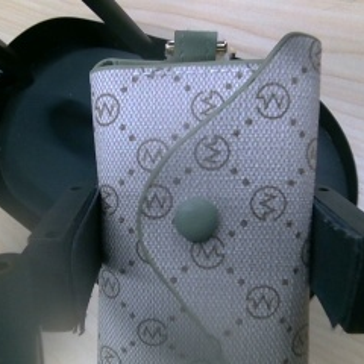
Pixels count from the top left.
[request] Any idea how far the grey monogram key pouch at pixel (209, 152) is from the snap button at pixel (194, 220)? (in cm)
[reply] 1.6 centimeters.
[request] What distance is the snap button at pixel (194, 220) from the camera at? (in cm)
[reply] 7.8 centimeters.
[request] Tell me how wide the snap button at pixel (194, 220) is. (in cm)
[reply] 1.0 centimeters.
